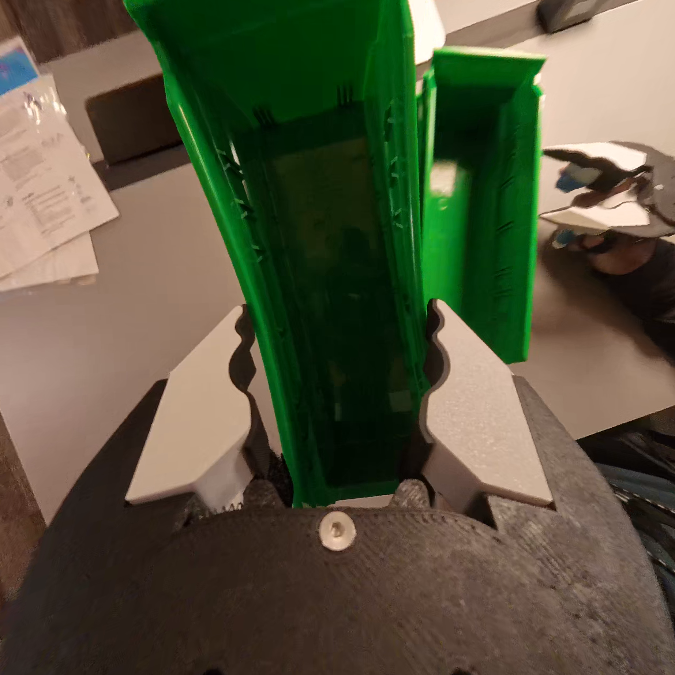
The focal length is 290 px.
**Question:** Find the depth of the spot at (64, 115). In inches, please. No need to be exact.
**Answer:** About 16 inches

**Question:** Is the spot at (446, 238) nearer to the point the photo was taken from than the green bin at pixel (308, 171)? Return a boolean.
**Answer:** False

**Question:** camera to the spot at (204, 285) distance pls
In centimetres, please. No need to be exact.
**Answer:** About 42 centimetres

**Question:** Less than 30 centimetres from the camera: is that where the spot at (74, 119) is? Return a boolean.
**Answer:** False

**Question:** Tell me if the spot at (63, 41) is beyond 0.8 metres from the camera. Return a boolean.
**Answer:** True

